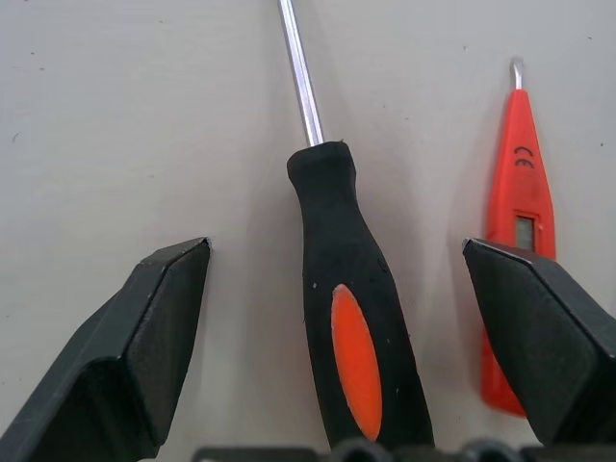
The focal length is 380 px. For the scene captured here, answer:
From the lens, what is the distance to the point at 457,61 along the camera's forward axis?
0.423 ft

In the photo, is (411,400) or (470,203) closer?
(411,400)

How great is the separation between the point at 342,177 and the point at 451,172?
41 mm

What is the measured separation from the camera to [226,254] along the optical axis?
0.335 ft

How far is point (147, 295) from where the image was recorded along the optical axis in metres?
0.067

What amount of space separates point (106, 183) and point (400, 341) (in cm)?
8.6

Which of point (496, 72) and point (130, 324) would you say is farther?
point (496, 72)

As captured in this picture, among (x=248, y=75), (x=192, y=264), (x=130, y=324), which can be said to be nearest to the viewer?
(x=130, y=324)

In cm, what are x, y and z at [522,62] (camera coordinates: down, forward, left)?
(-6.0, 13.3, -7.6)

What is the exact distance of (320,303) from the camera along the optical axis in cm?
8.9

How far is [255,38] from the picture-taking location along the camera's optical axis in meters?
0.117

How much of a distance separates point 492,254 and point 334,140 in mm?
54

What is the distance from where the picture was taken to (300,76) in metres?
0.116

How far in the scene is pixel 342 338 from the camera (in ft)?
0.277

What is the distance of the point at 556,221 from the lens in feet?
0.376

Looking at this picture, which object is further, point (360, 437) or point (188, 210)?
point (188, 210)

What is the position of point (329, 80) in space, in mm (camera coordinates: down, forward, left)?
(-47, 117, -7)

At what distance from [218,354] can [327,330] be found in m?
0.030

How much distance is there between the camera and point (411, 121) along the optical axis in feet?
0.393

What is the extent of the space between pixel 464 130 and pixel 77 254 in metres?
0.119

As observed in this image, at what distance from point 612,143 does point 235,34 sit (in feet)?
0.416

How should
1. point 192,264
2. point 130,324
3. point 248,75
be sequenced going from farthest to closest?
point 248,75
point 192,264
point 130,324

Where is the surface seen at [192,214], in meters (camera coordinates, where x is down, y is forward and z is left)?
(-0.005, 0.103, 0.031)
